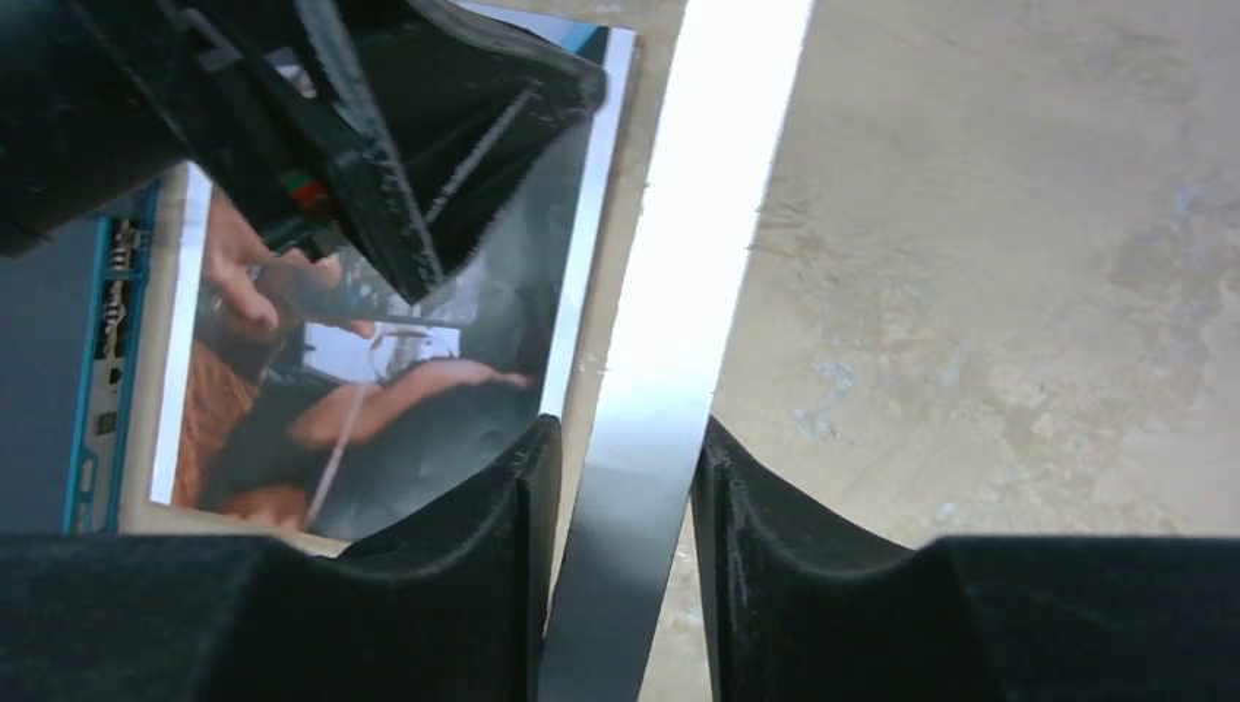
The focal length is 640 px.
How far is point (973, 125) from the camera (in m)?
0.419
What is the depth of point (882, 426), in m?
0.442
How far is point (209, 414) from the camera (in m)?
0.469
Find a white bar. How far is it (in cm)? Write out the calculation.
Pixel: (737, 44)
Endpoints: (613, 335), (722, 362)
Span in pixels = √((722 − 613)² + (362 − 335)²) = 112 px
Actual span ≈ 2.0 cm
Depth = focal length × actual span / span in pixels = 640 × 2.0 / 112 = 11.4 cm
